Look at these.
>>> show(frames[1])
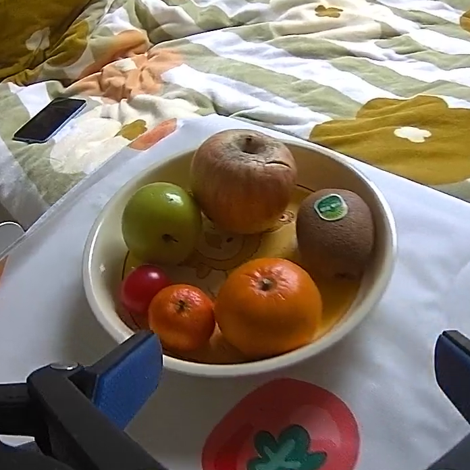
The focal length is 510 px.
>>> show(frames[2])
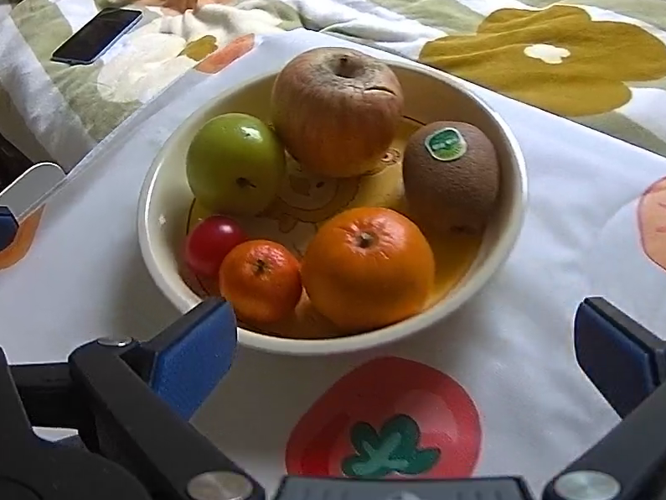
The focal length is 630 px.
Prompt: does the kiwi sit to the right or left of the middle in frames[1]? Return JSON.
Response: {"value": "right"}

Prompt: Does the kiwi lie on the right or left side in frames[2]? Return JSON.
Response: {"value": "right"}

